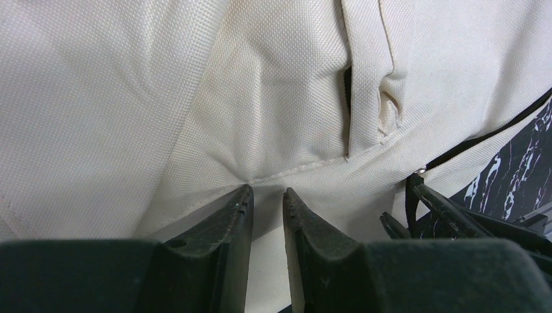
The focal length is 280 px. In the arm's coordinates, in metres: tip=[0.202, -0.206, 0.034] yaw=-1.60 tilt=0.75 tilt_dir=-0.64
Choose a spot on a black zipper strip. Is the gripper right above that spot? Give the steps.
Black zipper strip: pixel (468, 143)
Spot straight below the gripper: (266, 192)
Gap right in the image: about 0.127 m
Gap up in the image: about 0.020 m
Image right, in the arm's axes = (cos(yaw), sin(yaw)) = (cos(-1.60), sin(-1.60)) = (-0.029, -1.000)
Image up, in the arm's axes = (-sin(yaw), cos(yaw)) = (1.000, -0.029)
Move = gap right * image right + gap up * image up = 0.127 * (-0.029, -1.000) + 0.020 * (1.000, -0.029) = (0.016, -0.128) m
New position = tip + move = (0.202, -0.206) + (0.016, -0.128) = (0.218, -0.334) m
Length of the move = sqrt(0.016^2 + (-0.128)^2) = 0.129 m
Lined up (within 0.02 m)? 0.129 >= 0.02, so no
